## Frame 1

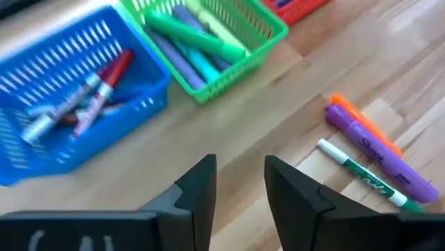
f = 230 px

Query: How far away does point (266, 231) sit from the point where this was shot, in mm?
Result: 205 mm
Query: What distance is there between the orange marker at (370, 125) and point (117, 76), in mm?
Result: 267 mm
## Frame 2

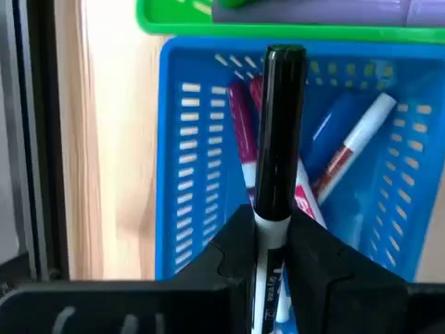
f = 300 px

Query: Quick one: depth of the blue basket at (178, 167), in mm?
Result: 147 mm
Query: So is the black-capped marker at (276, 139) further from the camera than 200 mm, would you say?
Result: no
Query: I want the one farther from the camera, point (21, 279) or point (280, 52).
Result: point (21, 279)
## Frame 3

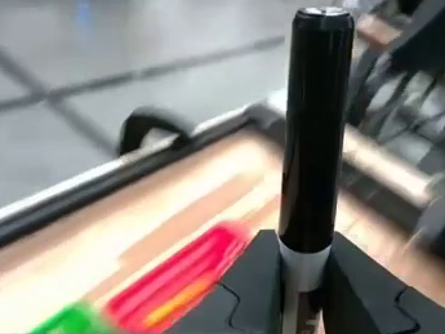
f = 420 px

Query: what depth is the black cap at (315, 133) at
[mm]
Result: 70 mm
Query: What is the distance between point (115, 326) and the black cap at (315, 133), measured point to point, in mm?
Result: 294 mm
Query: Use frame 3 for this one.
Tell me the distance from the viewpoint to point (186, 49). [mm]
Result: 3033 mm
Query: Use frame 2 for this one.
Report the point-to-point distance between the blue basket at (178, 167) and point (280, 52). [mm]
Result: 92 mm
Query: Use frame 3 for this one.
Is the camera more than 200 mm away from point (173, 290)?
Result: yes
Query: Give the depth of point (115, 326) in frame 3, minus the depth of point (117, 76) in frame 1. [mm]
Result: 82 mm
